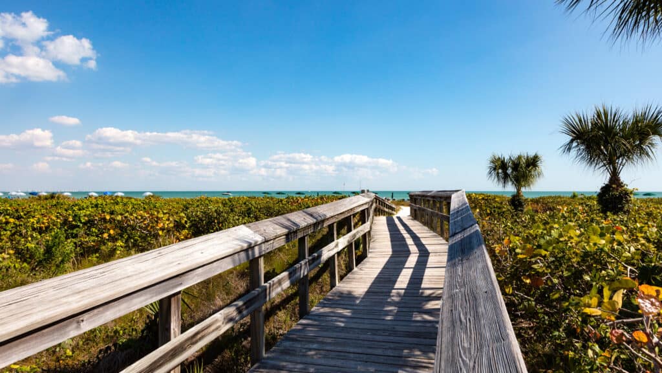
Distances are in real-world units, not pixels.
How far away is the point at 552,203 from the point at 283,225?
1626cm

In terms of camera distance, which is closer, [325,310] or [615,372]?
[615,372]

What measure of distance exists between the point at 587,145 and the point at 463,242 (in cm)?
1172

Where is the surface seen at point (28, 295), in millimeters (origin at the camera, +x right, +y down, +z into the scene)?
(-1182, 425, 1284)

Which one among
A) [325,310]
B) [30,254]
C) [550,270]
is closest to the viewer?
[550,270]

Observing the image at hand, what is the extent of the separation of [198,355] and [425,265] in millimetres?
3596

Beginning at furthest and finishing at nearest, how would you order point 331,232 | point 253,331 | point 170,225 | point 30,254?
point 170,225, point 30,254, point 331,232, point 253,331

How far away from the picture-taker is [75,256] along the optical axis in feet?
21.4

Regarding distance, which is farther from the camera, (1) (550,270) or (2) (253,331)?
(2) (253,331)

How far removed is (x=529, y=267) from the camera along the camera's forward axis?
2562 mm

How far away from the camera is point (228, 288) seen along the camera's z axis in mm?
5453

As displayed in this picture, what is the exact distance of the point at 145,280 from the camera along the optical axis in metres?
1.67

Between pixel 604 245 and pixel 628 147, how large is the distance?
36.0 ft

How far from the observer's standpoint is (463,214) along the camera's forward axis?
3400mm

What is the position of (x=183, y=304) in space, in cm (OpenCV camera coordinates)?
(-226, 181, 504)

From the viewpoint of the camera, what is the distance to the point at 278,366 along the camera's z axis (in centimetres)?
266

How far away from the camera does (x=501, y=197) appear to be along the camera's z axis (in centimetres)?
1459

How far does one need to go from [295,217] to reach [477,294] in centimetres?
246

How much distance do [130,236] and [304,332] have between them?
18.0ft

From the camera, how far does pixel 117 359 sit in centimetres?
344

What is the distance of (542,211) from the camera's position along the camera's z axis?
14211 millimetres

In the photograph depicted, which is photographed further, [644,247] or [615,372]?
[644,247]

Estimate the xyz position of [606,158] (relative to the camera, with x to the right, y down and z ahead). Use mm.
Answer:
(8938, -912, 10664)
